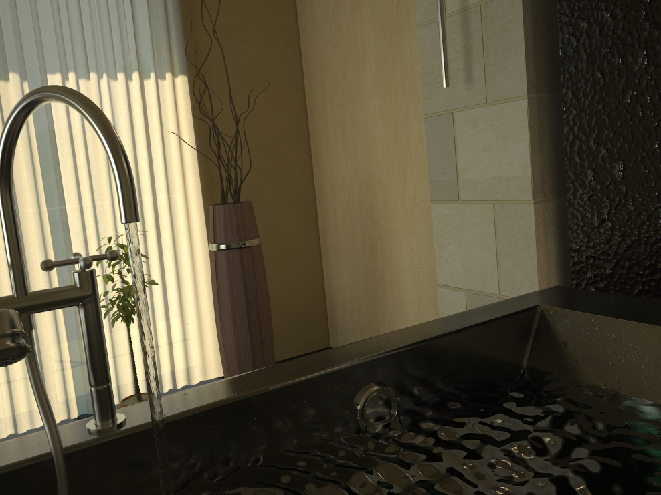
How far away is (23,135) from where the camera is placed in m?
2.67

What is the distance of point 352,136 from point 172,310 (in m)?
1.29

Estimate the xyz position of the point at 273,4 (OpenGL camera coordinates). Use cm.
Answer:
(-32, 136, -329)

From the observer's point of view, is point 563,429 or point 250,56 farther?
point 250,56

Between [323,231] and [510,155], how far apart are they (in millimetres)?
1794

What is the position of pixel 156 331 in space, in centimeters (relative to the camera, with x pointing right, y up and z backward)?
(-88, -43, -302)

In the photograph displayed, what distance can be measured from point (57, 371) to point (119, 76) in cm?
144

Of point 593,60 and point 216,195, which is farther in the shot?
point 216,195

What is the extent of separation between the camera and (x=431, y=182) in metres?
2.13

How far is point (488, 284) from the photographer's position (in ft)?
6.47

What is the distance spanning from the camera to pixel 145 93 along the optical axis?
2913mm

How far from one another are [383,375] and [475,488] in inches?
11.3

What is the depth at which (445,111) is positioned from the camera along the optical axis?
6.62 ft

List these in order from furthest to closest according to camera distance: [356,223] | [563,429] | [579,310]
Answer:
[356,223] > [579,310] > [563,429]

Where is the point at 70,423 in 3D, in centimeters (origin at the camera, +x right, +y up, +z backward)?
(-38, -26, -87)

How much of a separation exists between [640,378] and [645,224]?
1.96ft

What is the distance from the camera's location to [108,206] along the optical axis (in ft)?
9.45

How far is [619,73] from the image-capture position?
4.90 ft

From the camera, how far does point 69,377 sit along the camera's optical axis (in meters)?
2.82

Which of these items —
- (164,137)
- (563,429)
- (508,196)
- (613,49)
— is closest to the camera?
(563,429)

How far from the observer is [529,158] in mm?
1750

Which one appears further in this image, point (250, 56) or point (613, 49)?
point (250, 56)

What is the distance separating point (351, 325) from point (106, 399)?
102 inches
